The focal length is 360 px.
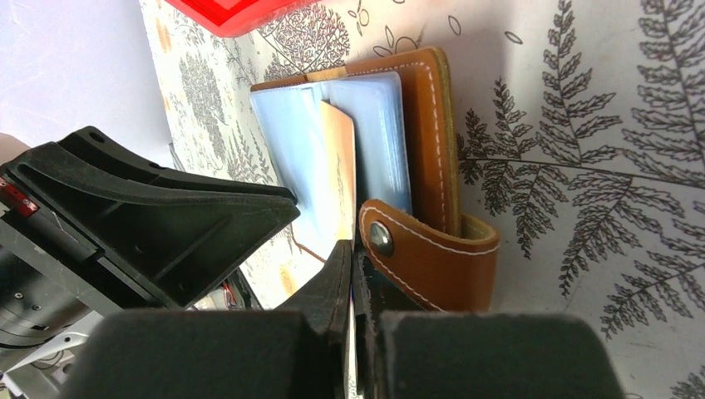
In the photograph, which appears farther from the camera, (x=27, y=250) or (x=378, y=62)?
(x=27, y=250)

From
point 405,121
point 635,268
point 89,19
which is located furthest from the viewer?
point 89,19

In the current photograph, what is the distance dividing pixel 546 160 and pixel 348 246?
72mm

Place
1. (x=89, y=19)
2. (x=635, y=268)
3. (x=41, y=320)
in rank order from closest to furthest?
1. (x=635, y=268)
2. (x=41, y=320)
3. (x=89, y=19)

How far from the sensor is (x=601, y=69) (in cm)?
7.2

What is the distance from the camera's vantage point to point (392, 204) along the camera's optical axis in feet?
0.389

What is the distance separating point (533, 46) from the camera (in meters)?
0.081

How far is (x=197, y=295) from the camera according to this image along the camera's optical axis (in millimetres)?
187

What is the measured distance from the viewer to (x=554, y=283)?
9.5 cm

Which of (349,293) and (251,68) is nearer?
(349,293)

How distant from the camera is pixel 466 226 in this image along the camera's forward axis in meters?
0.106

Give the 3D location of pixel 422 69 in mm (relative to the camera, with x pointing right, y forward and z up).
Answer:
(18, 98, 37)

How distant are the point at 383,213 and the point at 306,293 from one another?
0.119 ft

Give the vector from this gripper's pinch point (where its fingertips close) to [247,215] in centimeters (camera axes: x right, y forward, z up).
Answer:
(-5.7, 4.2, 1.2)

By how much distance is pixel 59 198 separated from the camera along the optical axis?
15.7cm

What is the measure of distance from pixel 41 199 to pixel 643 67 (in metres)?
0.210

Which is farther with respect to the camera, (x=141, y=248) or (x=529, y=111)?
(x=141, y=248)

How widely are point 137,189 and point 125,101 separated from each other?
531mm

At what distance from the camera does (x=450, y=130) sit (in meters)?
0.099

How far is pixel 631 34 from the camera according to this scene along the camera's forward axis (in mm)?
66

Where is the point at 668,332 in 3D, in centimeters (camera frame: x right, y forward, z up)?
(6.6, 7.6, -2.8)

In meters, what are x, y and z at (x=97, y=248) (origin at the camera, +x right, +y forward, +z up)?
(-0.121, 0.167, -0.021)

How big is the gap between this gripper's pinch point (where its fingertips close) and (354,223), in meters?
0.015

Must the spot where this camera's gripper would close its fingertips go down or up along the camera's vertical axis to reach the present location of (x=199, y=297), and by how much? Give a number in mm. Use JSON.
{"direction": "down", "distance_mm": 31}

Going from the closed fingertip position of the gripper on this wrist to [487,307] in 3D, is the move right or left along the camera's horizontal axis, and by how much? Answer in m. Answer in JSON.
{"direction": "right", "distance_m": 0.039}

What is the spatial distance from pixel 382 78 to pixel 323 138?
51 mm

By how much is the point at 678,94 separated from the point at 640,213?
24mm
